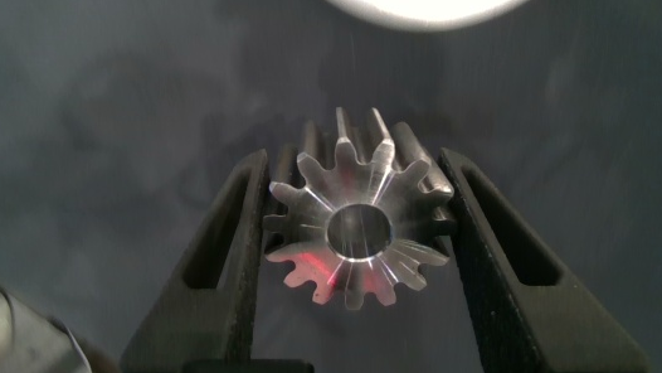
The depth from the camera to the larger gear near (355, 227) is 105 mm.
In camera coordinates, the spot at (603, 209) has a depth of 200 mm.
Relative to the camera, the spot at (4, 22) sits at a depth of 155 mm.
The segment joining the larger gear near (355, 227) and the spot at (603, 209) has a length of 156 mm.
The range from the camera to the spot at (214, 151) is 183 mm.
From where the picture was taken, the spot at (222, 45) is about 161 mm away.
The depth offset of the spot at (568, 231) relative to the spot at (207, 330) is 138 mm.
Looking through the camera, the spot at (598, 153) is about 186 mm away.
